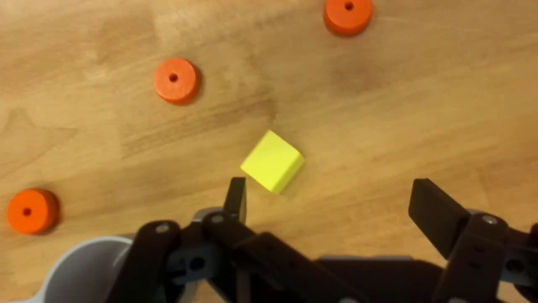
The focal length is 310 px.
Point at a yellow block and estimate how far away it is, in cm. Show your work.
Location: (272, 162)
Opposite edges: (257, 182), (288, 143)
Apparent span = √((288 - 257)² + (182 - 143)²) = 50 px
True span ≈ 3.4 cm
Depth = focal length · true span / apparent span = 310 · 3.4 / 50 = 21.1 cm
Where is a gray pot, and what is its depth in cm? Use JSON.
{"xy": [80, 264], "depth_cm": 20.3}
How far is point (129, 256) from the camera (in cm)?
9.3
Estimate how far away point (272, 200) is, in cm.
24.0
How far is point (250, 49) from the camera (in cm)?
25.3
